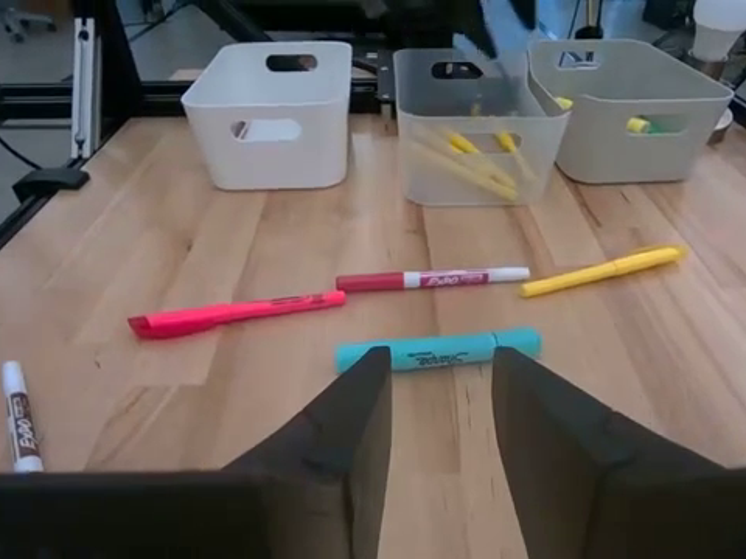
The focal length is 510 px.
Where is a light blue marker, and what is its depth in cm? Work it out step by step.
Pixel: (437, 353)
Opposite edges: (334, 360), (542, 343)
Span in the image = sqrt((542 - 334)^2 + (360 - 343)^2) = 209 px
True span ≈ 12.0 cm
Depth = focal length * true span / span in the image = 510 * 12.0 / 209 = 29.3 cm
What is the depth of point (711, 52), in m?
0.506
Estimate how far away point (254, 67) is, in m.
0.546
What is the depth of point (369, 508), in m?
0.070
